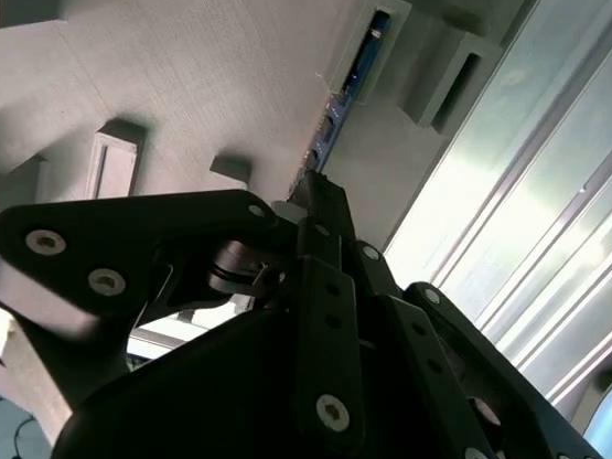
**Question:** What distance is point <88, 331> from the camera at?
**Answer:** 69 mm

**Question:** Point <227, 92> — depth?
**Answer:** 176 mm

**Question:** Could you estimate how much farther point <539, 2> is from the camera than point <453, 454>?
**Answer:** 102 mm

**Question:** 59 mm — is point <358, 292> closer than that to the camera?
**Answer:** no

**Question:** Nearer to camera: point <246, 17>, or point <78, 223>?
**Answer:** point <78, 223>

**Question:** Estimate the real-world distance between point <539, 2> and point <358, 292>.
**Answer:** 139 mm

